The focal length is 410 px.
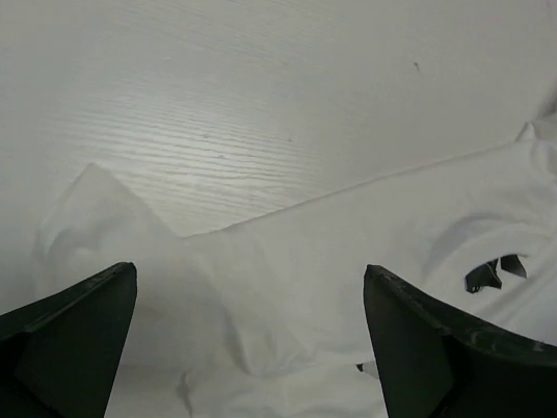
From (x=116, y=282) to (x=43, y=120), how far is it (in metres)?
0.203

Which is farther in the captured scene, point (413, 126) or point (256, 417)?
point (413, 126)

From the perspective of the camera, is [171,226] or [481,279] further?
[481,279]

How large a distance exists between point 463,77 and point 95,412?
406 mm

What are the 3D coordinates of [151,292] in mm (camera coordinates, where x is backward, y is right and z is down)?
(-298, -95, 62)

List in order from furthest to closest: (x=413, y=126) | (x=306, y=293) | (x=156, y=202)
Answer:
1. (x=413, y=126)
2. (x=306, y=293)
3. (x=156, y=202)

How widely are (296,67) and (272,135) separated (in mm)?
61

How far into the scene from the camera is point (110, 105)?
290 mm

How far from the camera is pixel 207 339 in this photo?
311mm

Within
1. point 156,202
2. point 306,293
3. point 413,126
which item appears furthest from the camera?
point 413,126

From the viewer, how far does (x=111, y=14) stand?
0.957ft

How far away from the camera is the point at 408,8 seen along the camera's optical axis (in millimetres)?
375

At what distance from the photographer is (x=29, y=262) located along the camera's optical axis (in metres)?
0.271

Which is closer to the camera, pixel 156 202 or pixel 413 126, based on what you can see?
pixel 156 202

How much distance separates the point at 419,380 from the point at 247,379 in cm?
25.0

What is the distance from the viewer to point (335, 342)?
0.346 meters

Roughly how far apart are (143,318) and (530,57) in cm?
44.2

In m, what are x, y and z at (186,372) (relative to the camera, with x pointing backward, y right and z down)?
(-0.305, -0.071, 0.126)

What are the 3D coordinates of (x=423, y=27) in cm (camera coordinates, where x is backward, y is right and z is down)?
(-38.0, 13.1, -16.4)

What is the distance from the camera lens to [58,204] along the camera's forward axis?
27.8 centimetres

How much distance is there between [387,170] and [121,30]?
237mm

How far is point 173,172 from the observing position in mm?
303

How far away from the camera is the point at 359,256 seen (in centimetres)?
34.1
